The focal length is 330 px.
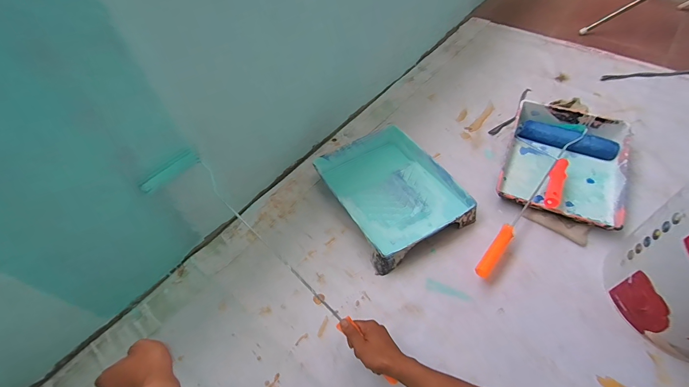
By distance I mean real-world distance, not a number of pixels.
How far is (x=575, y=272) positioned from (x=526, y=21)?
1.129 meters

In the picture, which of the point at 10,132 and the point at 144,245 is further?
the point at 144,245

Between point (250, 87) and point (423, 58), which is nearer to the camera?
point (250, 87)

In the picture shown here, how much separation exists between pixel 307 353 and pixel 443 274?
32.7cm

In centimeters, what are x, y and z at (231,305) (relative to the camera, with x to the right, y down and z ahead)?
(-24.2, 24.0, 70.3)

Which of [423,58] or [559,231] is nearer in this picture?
[559,231]

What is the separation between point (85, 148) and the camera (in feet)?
1.660

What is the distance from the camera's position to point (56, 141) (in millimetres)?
477

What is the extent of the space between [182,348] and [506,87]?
114.1 centimetres

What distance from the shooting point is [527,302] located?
66.9 cm

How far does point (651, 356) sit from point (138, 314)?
1004mm

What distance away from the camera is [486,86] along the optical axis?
1054 millimetres

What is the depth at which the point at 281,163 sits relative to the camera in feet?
2.935

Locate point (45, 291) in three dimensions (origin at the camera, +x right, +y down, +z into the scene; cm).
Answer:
(-50.0, 16.4, 54.9)

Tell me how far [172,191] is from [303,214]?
1.030ft

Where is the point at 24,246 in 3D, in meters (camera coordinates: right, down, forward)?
(-0.487, 0.081, 0.500)

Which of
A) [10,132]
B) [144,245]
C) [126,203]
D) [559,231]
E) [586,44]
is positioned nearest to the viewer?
[10,132]

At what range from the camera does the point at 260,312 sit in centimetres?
68.9

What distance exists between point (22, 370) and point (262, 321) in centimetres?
41.9

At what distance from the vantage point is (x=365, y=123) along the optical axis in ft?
3.367

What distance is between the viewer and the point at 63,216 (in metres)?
0.526

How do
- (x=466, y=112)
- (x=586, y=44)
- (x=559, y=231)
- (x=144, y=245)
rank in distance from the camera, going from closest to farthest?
(x=144, y=245) → (x=559, y=231) → (x=466, y=112) → (x=586, y=44)

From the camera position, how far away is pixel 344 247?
0.778 m
